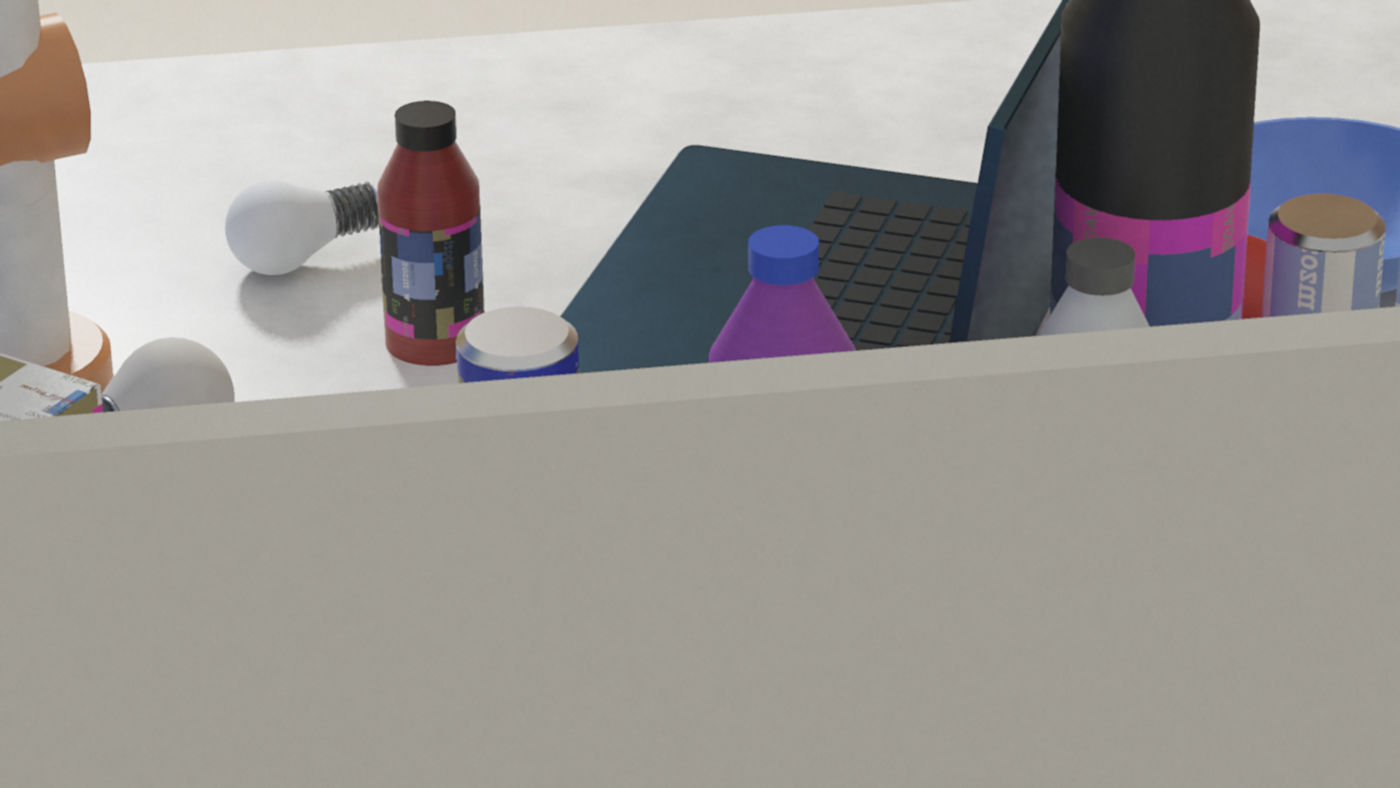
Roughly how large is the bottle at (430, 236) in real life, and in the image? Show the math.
Physical size ≈ 13.3 cm
Endpoints: (424, 100), (436, 365)
Size in pixels = √((436 − 424)² + (365 − 100)²) = 265 px
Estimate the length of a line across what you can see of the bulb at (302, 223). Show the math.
Physical size ≈ 3.9 cm
Endpoints: (302, 187), (302, 264)
Size in pixels = 264 − 187 = 77 px
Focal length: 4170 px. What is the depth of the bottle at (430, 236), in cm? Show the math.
Distance = focal length × physical size / size in pixels = 4170 × 13.3 / 265 = 209.3 cm
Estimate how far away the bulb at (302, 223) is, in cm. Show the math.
Distance = focal length × physical size / size in pixels = 4170 × 3.9 / 77 = 211.2 cm
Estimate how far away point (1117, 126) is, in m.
1.83
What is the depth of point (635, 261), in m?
2.13
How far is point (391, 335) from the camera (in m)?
2.06
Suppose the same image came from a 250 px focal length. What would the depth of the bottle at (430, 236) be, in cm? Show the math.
Distance = focal length × physical size / size in pixels = 250 × 13.3 / 265 = 12.5 cm
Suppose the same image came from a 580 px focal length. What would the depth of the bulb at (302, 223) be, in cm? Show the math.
Distance = focal length × physical size / size in pixels = 580 × 3.9 / 77 = 29.4 cm
